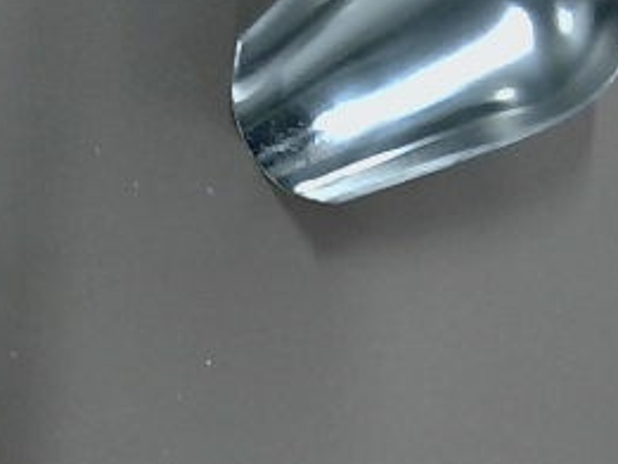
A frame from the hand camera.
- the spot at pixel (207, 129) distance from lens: 0.405 metres
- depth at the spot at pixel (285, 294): 0.401 metres
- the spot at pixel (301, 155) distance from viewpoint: 0.395 metres
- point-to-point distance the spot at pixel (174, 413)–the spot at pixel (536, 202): 0.156 metres
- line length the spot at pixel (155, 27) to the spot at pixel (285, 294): 0.111 metres
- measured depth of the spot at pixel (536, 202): 0.416 metres
